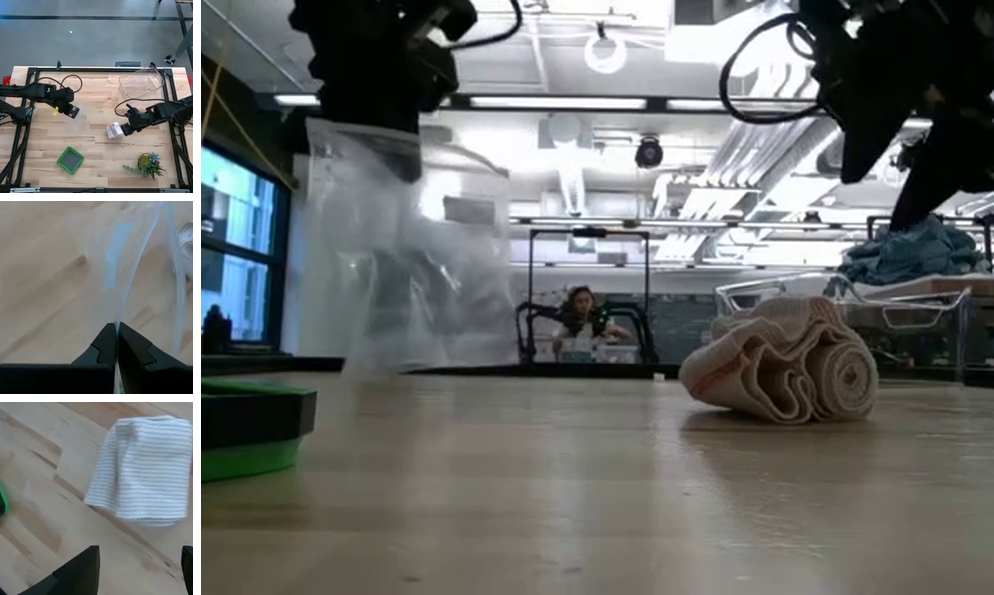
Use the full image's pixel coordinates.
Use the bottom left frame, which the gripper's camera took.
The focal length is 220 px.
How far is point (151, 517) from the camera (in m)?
0.179
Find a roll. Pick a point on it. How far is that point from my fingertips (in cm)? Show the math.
Where the fingertips would meet: pixel (142, 554), depth ≈ 10.9 cm
Roll: pixel (143, 468), depth ≈ 17.6 cm
Ahead = object depth - fingertip depth = 17.6 - 10.9 = 6.7 cm
Right of the fingertips ≈ 0.8 cm
Down from the fingertips ≈ -5.7 cm
Straight-line distance = sqrt(ahead^2 + right^2 + down^2) = sqrt(6.7^2 + 0.8^2 + (-5.7)^2) = 8.8 cm
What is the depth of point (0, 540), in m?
0.355
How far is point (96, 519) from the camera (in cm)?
25.8
